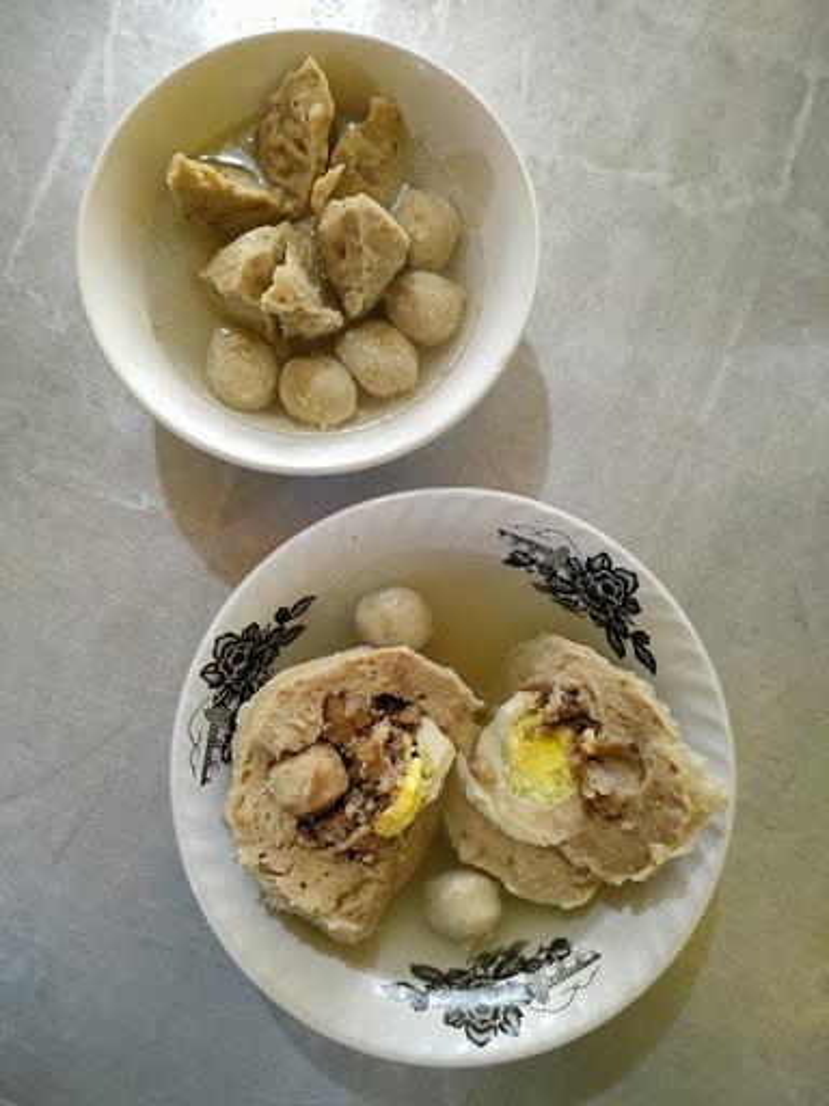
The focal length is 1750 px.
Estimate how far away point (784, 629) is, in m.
0.647
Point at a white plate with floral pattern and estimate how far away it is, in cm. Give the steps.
Pixel: (404, 955)
Endpoints: (439, 489), (460, 1063)
Apparent size = √((460 − 439)² + (1063 − 489)²) = 574 px
Actual size ≈ 19.3 cm
Depth = focal length × actual size / apparent size = 1750 × 19.3 / 574 = 58.8 cm
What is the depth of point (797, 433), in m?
0.651
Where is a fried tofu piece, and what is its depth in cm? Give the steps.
Pixel: (296, 135)
Endpoints: (288, 217), (307, 59)
Apparent size = √((307 − 288)² + (217 − 59)²) = 159 px
Actual size ≈ 5.4 cm
Depth = focal length × actual size / apparent size = 1750 × 5.4 / 159 = 59.4 cm
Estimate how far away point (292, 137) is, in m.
0.597
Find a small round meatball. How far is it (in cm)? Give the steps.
Pixel: (378, 357)
Endpoints: (346, 331), (413, 385)
Apparent size = √((413 − 346)² + (385 − 331)²) = 86 px
Actual size ≈ 2.9 cm
Depth = focal length × actual size / apparent size = 1750 × 2.9 / 86 = 59.0 cm
